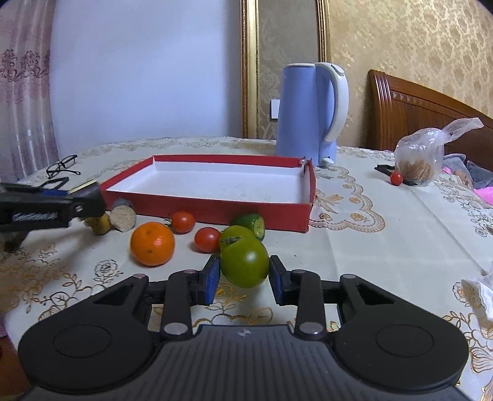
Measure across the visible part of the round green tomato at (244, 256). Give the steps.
Real size ≈ 3.0 cm
Edges: (244, 237), (244, 287)
Apparent size = 287 - 237 = 50 px
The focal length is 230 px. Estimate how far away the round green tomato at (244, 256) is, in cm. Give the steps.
Depth = focal length · real size / apparent size = 230 · 3.0 / 50 = 13.8 cm
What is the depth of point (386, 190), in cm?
36.5
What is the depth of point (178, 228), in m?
0.249
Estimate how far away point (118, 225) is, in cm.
25.2
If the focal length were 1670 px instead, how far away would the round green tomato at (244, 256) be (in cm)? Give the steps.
Depth = focal length · real size / apparent size = 1670 · 3.0 / 50 = 100.2 cm
